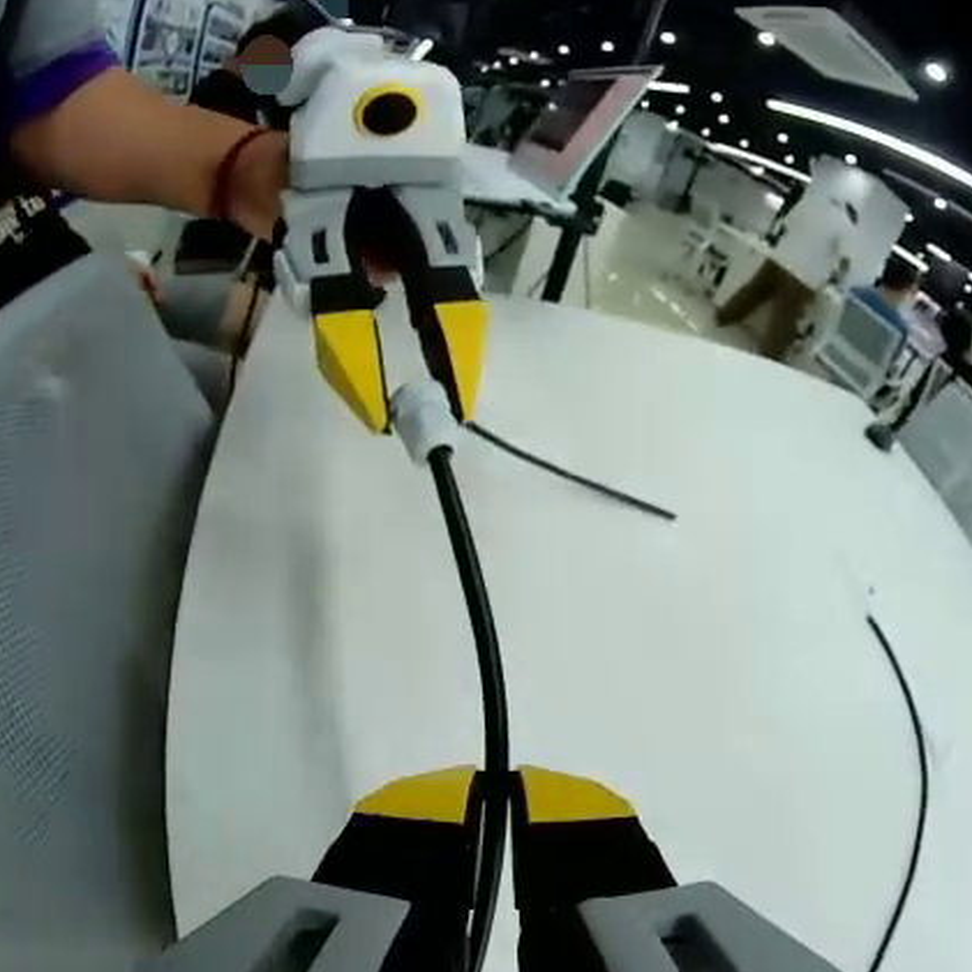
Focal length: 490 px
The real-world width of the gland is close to 2.0 cm.
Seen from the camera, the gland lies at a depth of 16.3 cm.
